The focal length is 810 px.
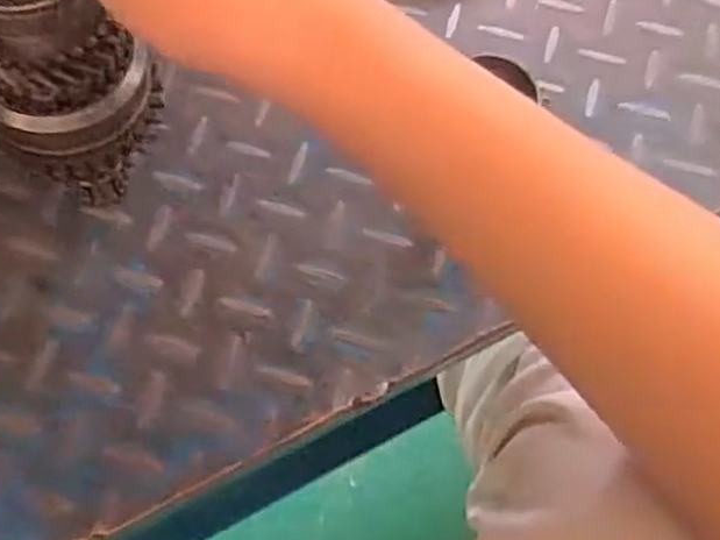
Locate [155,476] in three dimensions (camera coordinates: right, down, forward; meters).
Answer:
(-0.095, 0.094, 0.361)

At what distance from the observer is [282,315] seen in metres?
0.395

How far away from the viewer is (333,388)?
0.381 metres

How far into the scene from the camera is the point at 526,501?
33.7 centimetres

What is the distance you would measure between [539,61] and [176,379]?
0.261 meters

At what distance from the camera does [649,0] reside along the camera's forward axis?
0.476 m

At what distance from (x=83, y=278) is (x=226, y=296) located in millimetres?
71

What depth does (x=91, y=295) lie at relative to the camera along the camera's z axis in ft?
1.268

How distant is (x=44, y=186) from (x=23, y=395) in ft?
0.356

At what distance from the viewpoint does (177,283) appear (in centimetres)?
39.4

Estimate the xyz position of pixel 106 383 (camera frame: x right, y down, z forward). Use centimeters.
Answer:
(-12.2, 5.4, 37.3)

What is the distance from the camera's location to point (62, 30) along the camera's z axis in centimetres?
27.1

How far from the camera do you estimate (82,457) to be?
359 millimetres

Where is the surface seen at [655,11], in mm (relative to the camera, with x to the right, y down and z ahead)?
(161, -145, 473)

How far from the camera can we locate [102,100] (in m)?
0.305
